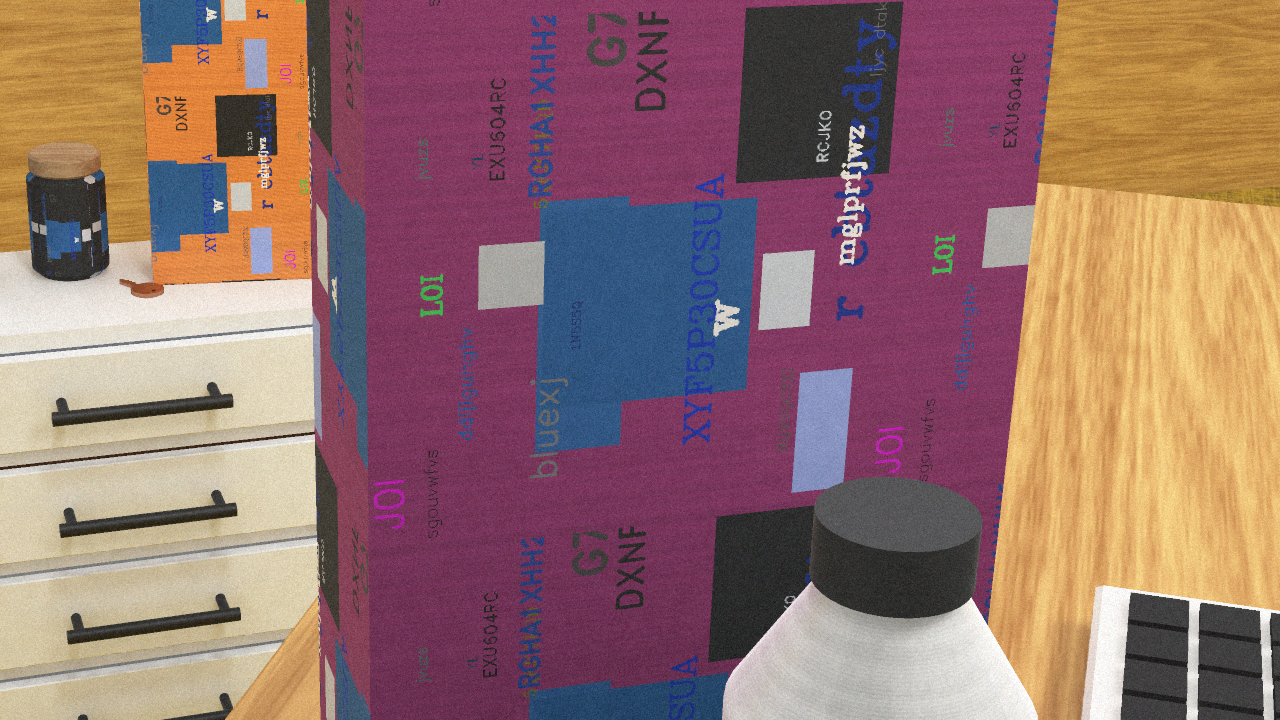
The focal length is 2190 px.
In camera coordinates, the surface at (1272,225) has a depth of 0.97 meters.
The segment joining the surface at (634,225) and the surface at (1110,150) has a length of 3.19 meters.
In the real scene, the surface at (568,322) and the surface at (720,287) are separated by 0.03 meters, point to point.
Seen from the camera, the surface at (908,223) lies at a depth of 0.47 meters.
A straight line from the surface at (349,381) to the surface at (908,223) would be 0.12 meters long.
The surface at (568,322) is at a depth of 0.45 meters.
